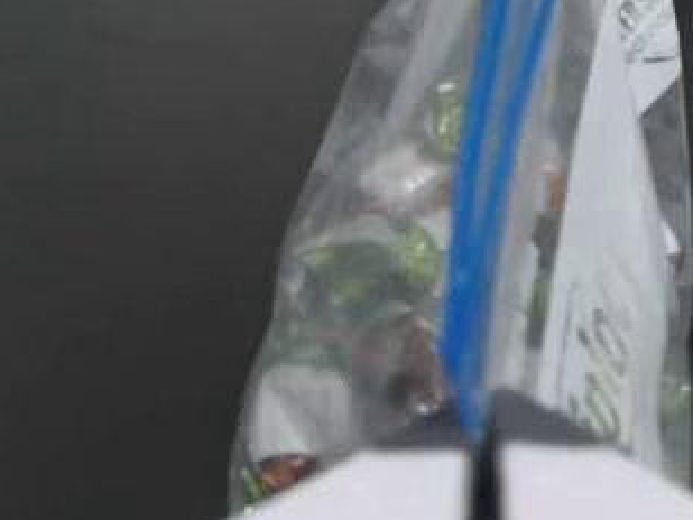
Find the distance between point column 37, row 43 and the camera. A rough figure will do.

The z-distance from the camera to point column 37, row 43 is 36cm.

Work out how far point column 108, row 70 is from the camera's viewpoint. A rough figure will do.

The photo places point column 108, row 70 at a depth of 36cm.

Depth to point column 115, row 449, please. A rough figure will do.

The distance from the camera to point column 115, row 449 is 29cm.

